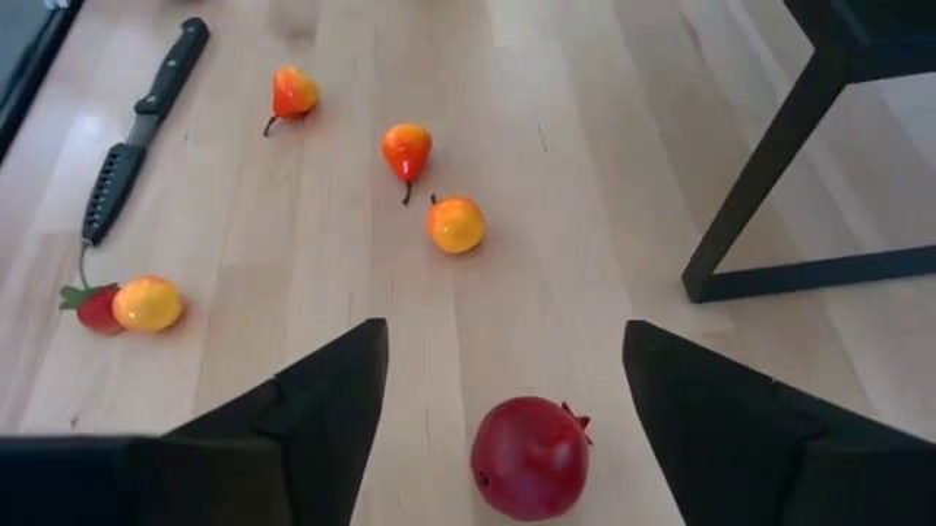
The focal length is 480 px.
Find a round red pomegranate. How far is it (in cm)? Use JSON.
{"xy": [531, 440], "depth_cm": 18.5}
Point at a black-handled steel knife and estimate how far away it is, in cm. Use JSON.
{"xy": [125, 158], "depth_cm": 32.7}
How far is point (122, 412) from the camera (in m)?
0.248
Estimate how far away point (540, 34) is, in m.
0.361
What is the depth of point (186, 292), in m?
0.279
